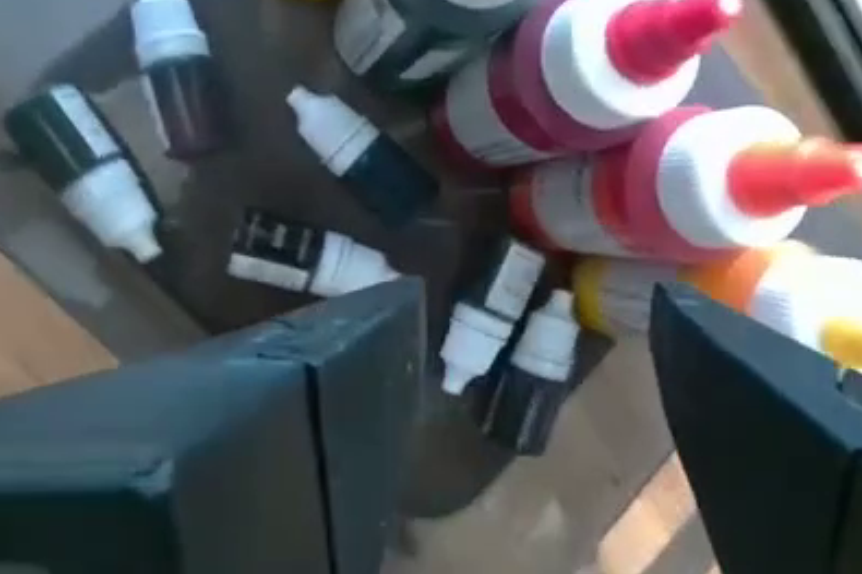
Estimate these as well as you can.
the tiny dark-labelled bottle @ 177,66 range from camera: 19.0 cm.
the tiny dark-labelled bottle @ 177,66 lateral offset from jaws: Left by 9.2 cm.
Wrist-cam up/down from the gripper's centerline toward the tiny dark-labelled bottle @ 177,66: Up.
